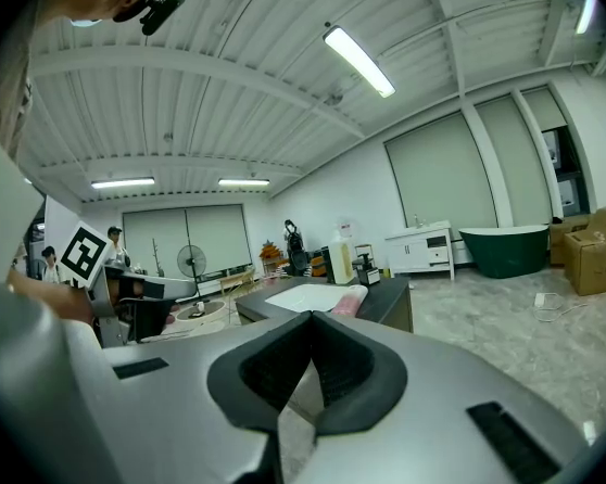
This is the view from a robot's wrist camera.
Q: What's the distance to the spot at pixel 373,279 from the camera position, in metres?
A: 0.672
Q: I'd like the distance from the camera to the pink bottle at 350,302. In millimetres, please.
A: 468
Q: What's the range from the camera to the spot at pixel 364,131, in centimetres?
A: 269.3
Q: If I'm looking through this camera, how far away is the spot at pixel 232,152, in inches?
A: 111.5
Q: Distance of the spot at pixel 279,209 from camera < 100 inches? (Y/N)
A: N
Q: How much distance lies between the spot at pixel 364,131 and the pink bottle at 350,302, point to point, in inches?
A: 133.9
